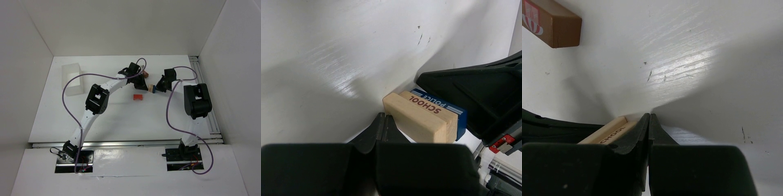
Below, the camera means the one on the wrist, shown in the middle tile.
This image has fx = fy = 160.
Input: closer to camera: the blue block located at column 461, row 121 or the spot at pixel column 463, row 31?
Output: I'd say the blue block located at column 461, row 121.
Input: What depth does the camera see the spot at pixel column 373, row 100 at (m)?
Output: Estimated at 0.140 m.
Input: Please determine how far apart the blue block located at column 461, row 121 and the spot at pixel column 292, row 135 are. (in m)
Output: I get 0.126 m.
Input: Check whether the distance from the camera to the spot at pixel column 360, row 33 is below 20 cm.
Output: Yes.
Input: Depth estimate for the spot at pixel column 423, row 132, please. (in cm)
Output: 11.9 cm from the camera.
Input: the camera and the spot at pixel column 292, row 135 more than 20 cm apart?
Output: No.
